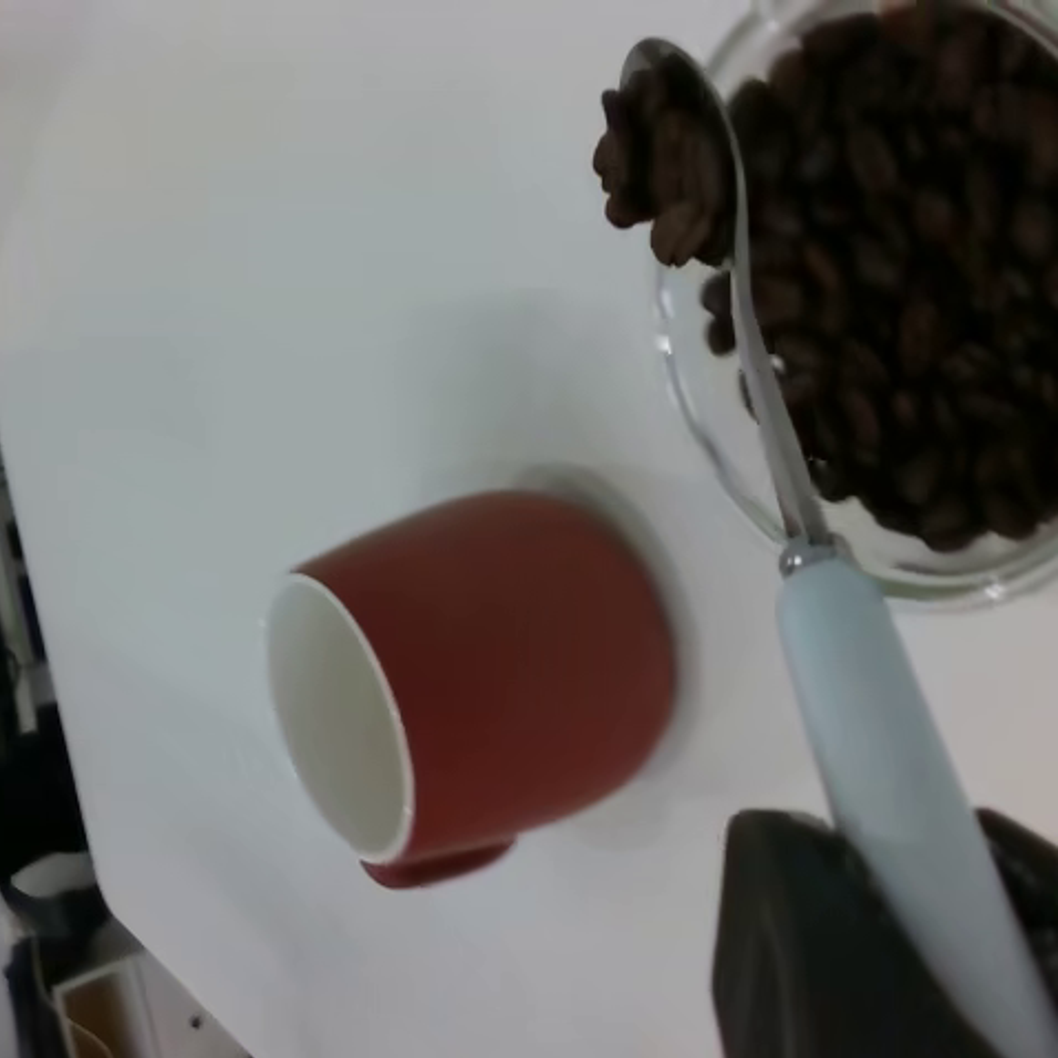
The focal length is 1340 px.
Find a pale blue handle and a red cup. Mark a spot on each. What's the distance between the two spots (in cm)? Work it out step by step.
Pale blue handle: at (897, 802), depth ≈ 11.2 cm
Red cup: at (470, 658), depth ≈ 33.0 cm
Gap in the image plane ≈ 1.5 cm
Depth gap = 33.0 - 11.2 = 21.8 cm
Total distance = √(gap in the image plane² + depth gap²) = √(1.5² + 21.8²) = 21.9 cm
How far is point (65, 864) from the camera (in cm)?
244.7
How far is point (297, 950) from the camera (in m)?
0.673
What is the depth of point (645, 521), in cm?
36.5
